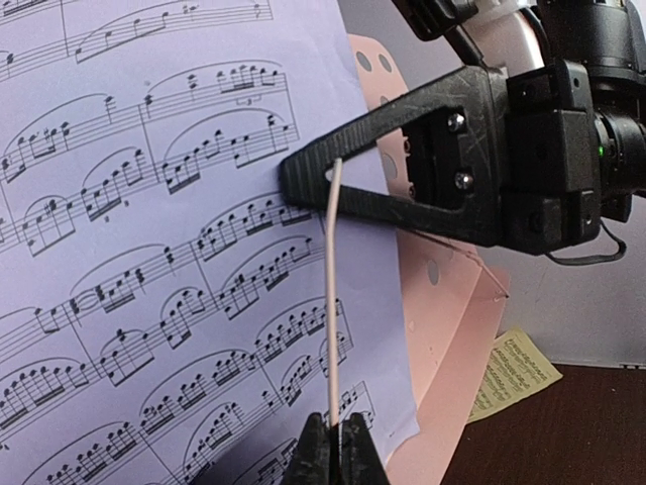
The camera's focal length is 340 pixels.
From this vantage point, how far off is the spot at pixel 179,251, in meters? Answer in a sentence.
The depth of the spot at pixel 179,251 is 0.092 m.
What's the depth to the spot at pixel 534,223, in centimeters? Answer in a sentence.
The spot at pixel 534,223 sits 9.6 cm from the camera.
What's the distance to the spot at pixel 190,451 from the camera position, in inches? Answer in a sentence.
Seen from the camera, the spot at pixel 190,451 lies at a depth of 3.8 in.
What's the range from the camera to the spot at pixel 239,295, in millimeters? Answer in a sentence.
The spot at pixel 239,295 sits 109 mm from the camera.
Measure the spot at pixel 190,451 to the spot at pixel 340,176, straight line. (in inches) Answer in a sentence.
The vector from the spot at pixel 190,451 to the spot at pixel 340,176 has a length of 4.2 in.
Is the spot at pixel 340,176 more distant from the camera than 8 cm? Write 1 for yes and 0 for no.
1
